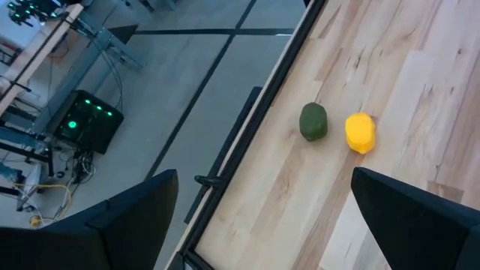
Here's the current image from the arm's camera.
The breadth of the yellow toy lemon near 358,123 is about 4.3 centimetres.
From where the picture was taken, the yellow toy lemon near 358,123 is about 39.7 centimetres away.
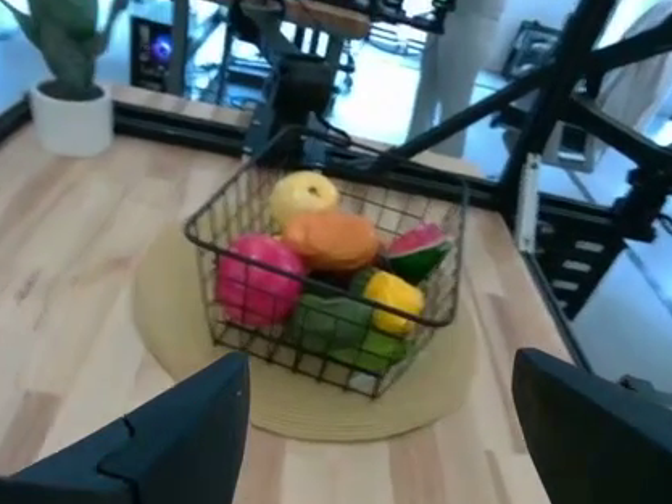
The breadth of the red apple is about 7.2 centimetres.
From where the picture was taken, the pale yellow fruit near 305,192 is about 55.0 centimetres away.
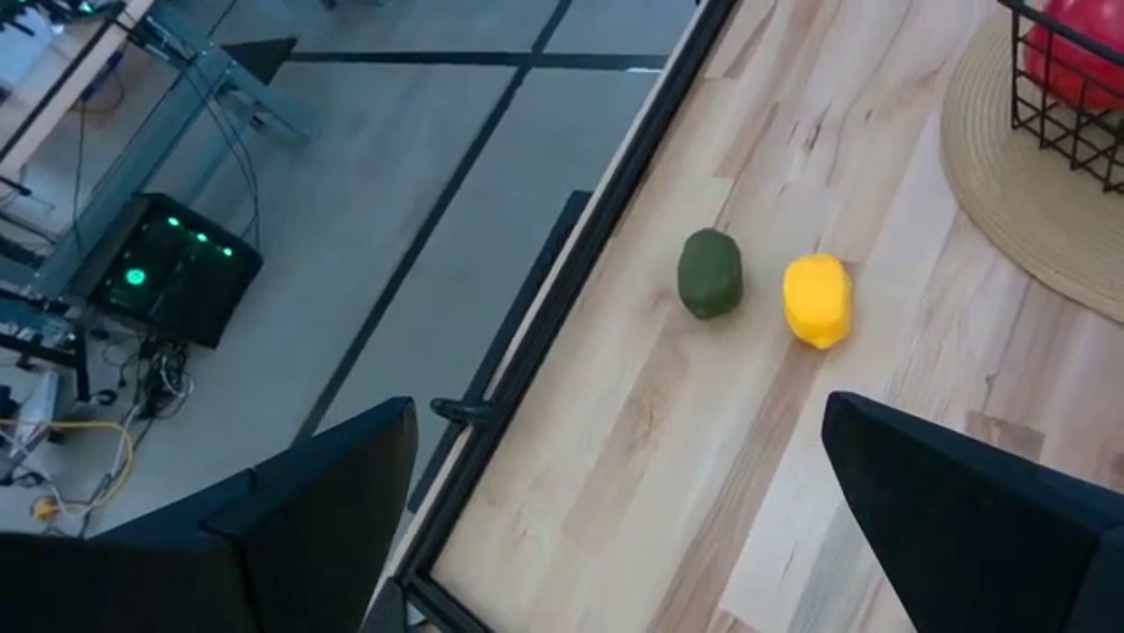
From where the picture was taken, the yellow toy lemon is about 39.9 centimetres away.
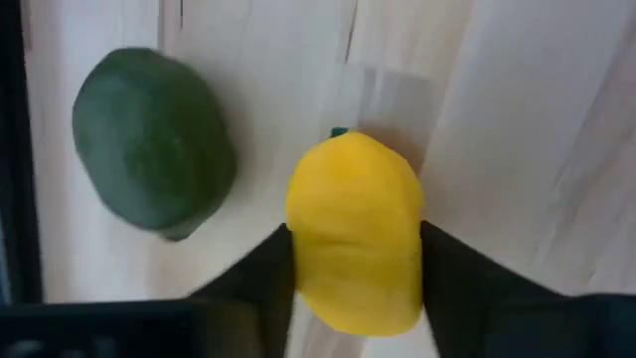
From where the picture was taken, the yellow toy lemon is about 8.9 centimetres away.
